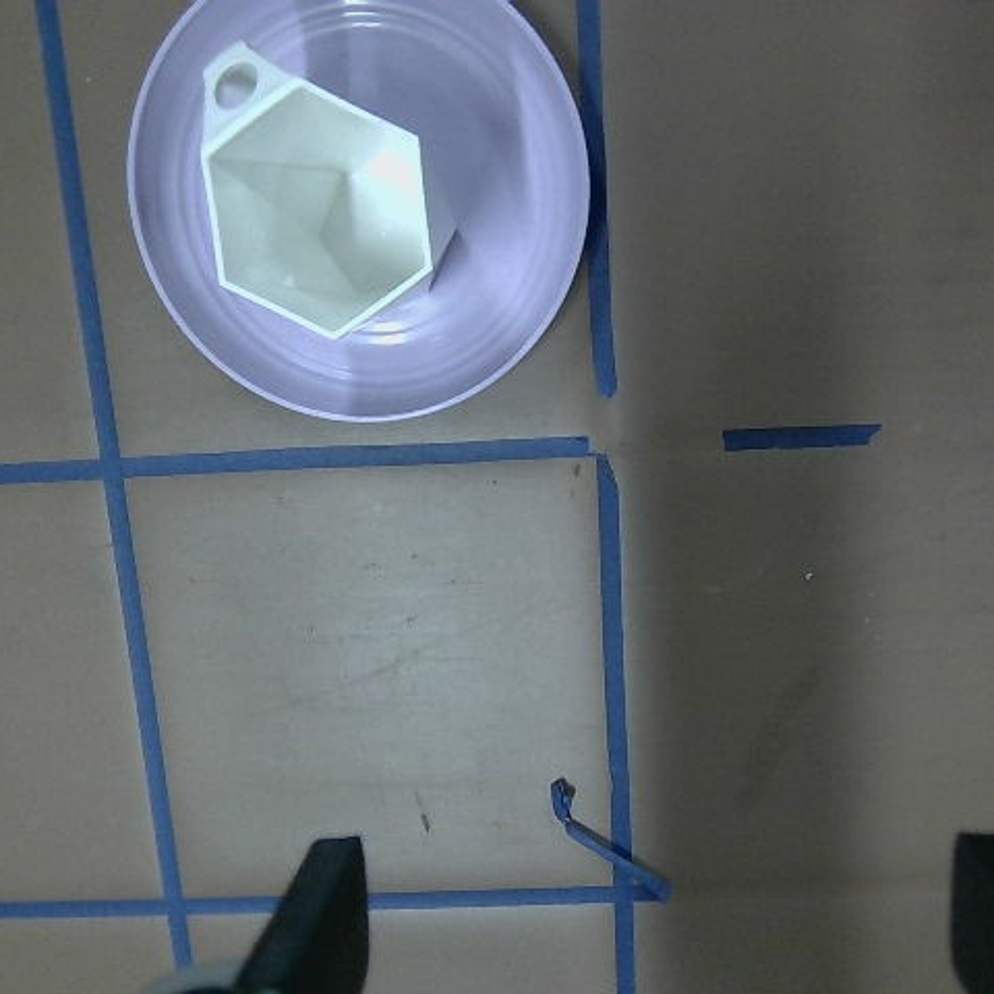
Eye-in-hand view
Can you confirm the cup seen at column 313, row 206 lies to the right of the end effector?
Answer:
no
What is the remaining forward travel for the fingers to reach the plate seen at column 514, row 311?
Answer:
about 0.287 metres
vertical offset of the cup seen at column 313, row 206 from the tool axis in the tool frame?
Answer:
up 0.160 metres
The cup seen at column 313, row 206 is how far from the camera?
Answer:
about 0.429 metres
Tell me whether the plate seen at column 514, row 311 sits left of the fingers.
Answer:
yes
